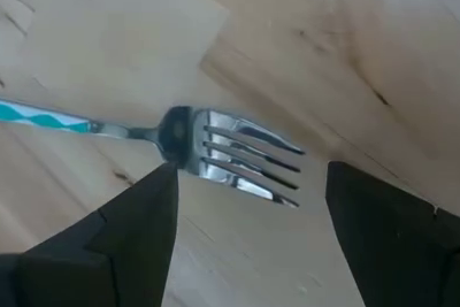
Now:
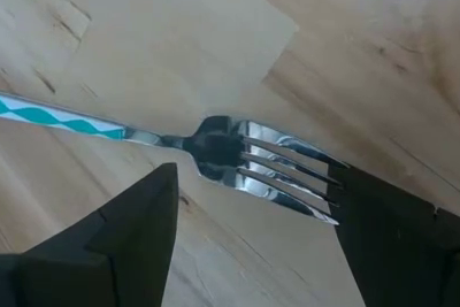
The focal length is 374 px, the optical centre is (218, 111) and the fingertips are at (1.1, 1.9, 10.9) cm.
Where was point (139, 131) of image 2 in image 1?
[107, 124]
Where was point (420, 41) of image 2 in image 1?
[335, 23]
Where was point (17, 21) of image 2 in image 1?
out of view
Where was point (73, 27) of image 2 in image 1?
[17, 20]
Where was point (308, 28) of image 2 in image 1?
[237, 14]
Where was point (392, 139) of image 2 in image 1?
[317, 117]
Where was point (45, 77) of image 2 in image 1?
out of view
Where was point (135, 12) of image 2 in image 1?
[77, 3]
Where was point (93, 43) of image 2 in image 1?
[39, 36]
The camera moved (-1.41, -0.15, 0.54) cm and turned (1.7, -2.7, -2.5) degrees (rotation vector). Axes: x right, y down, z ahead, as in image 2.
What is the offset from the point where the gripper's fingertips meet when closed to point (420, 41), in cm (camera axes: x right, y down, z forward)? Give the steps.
In image 1: (335, 23)
Lens distortion: small
Corrected for the turn = (335, 23) rotated by (-1.7, 2.7, 2.5) degrees = (357, 39)
Shift in x = 357 - 420 = -63 px
Pixels from centre = 357 - 218 = 139 px
Depth = (focal length × move right - pixels from centre × move ahead) / shift = (374 × (-1.41) - 139 × 0.54) / (-63) = (-527.34 - 75.06) / (-63) = -602.4 / (-63) = 9.6 cm
Right of the camera = (x - centre x) × depth / focal length = (420 - 218) × 9.6 / 374 = 5.2 cm
Down from the camera = (y - centre y) × depth / focal length = (41 - 111) × 9.6 / 374 = -1.8 cm
Offset = (right, down, depth) - fingertips = (5.2, -1.8, 9.6) - (1.1, 1.9, 10.9) = (4.1, -3.7, -1.3) cm
Is that point where the fingertips would close? no
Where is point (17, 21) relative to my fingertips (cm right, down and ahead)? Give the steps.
In image 1: out of view, so can't triangulate
Depth ≈ 16.4 cm
Right of the camera = (x - centre x) × depth / focal length = (17 - 218) × 16.4 / 374 = -8.8 cm
Down from the camera = (y - centre y) × depth / focal length = (21 - 111) × 16.4 / 374 = -3.9 cm
Offset = (right, down, depth) - fingertips = (-8.8, -3.9, 16.4) - (1.1, 1.9, 10.9) = (-9.9, -5.8, 5.5) cm
Is that point where the fingertips would close? no
